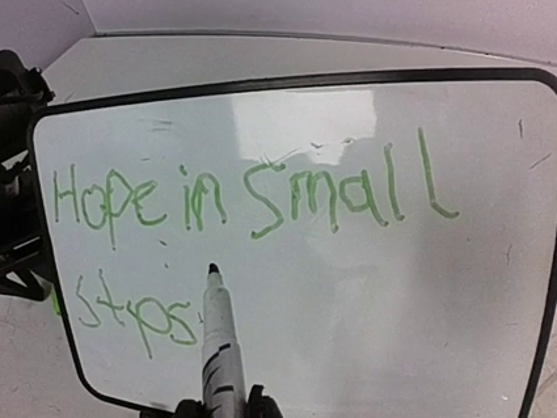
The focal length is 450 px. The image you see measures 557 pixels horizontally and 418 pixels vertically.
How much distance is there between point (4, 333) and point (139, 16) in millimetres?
643

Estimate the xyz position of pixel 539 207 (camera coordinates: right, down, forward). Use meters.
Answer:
(0.121, 0.000, 0.186)

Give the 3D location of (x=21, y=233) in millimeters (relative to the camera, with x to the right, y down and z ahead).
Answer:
(-196, 21, 306)

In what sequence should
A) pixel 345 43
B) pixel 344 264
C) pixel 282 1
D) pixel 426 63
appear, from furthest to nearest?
pixel 282 1
pixel 345 43
pixel 426 63
pixel 344 264

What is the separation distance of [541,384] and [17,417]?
1.343ft

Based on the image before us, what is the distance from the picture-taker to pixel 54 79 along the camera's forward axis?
70.8 centimetres

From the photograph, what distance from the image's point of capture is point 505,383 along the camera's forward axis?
210 millimetres

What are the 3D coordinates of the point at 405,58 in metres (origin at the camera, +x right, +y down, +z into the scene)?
(0.168, -0.192, 0.548)

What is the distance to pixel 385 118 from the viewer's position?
19.3cm

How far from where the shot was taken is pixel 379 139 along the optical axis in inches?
7.74

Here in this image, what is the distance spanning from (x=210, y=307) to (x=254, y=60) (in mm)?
533

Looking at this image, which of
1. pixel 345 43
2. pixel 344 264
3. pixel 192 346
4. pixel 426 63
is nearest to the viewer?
pixel 344 264

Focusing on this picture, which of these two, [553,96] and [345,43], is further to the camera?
[345,43]

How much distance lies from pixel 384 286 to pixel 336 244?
0.03 m

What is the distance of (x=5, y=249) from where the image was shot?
0.30m

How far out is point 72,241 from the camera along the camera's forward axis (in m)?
0.25

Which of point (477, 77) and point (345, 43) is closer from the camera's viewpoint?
point (477, 77)

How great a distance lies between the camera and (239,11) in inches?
26.89

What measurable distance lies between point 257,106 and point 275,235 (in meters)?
0.06

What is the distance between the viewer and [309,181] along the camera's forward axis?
0.21 m

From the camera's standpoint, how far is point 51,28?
76.6 cm

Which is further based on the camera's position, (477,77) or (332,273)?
(332,273)

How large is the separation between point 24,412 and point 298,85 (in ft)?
1.11
